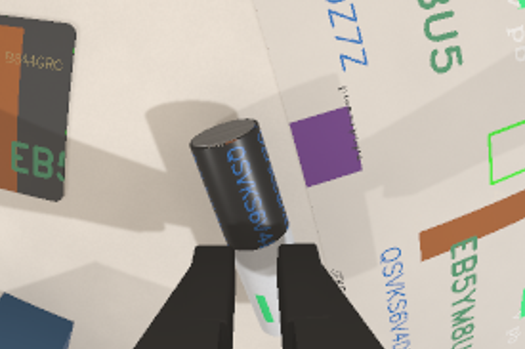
| tip-to-battery at (247,208) offset | left by 2mm, up by 15mm and forward by 3mm |
| Aim at the sheet of paper at (499,100) image vertical direction | up |
| the spot at (98,325) distance from fingertips | 74mm |
| the sheet of paper at (499,100) sideways correction | right by 77mm |
| fingers to the sheet of paper at (499,100) forward along the approach axis | 26mm |
